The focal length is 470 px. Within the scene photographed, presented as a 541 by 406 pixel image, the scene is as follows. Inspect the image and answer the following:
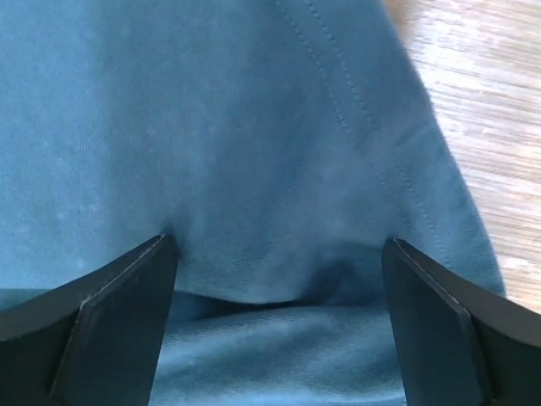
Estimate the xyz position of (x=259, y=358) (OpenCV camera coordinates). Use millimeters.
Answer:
(-4, 53, 160)

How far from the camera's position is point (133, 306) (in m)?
0.112

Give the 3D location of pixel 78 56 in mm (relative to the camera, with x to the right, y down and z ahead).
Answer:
(-52, -39, 126)

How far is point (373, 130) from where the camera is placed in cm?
13.0

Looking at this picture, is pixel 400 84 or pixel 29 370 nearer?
pixel 29 370

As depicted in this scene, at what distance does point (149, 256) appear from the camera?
0.412ft

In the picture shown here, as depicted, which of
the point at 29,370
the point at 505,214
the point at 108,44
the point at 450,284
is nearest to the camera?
the point at 29,370

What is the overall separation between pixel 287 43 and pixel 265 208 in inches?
1.89

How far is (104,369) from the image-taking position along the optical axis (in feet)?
0.312

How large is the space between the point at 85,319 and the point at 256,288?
0.071 metres

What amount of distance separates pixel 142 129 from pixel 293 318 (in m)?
0.075

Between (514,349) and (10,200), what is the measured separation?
0.139m

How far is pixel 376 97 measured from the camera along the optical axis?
12.6 cm

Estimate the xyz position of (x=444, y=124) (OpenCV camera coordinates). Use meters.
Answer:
(0.051, -0.023, 0.135)

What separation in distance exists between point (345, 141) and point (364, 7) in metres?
0.036

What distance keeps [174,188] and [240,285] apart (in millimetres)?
38

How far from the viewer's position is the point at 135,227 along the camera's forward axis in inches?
5.73

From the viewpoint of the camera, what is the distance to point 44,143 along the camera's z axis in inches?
5.36

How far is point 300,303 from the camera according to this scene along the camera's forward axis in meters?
0.155

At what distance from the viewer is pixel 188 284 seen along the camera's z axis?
0.152m

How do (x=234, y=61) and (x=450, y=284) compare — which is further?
(x=234, y=61)

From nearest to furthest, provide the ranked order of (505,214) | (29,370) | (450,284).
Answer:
1. (29,370)
2. (450,284)
3. (505,214)
